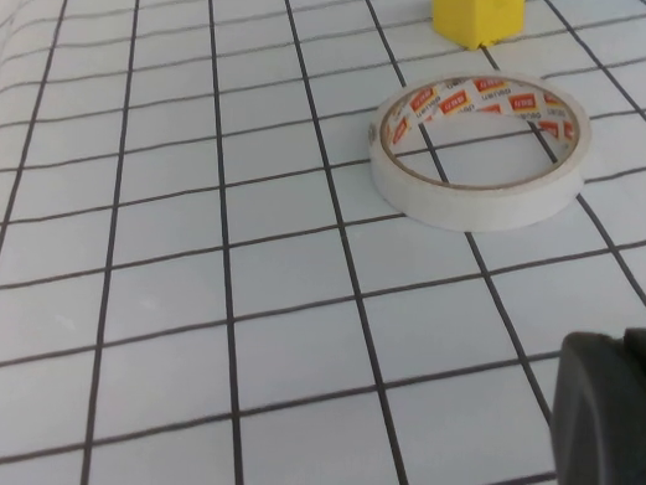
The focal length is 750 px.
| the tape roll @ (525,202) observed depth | 29.8 cm |
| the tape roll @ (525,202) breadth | 8.9 cm |
